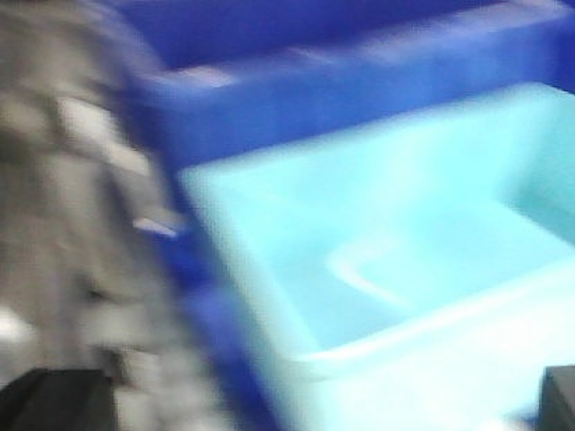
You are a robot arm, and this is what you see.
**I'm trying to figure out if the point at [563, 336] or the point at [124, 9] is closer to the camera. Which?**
The point at [563, 336].

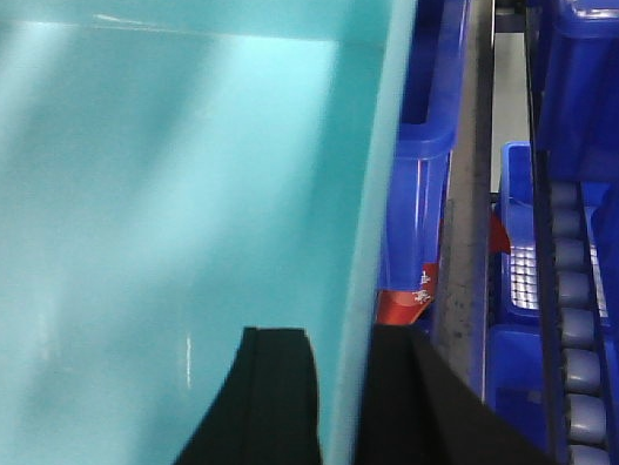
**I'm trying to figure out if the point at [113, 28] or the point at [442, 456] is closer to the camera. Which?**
The point at [442, 456].

